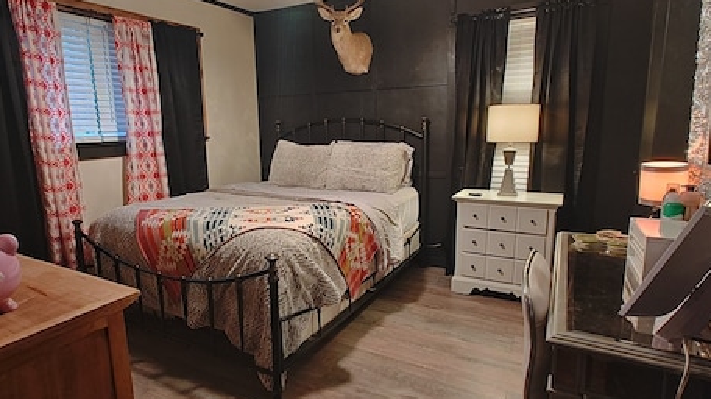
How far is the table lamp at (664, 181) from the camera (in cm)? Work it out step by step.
Opposite edges: (638, 182), (688, 182)
True size ≈ 21.2 cm
Apparent size = 688 − 638 = 50 px
Focal length ≈ 410 px
Depth = focal length × true size / apparent size = 410 × 21.2 / 50 = 173.8 cm
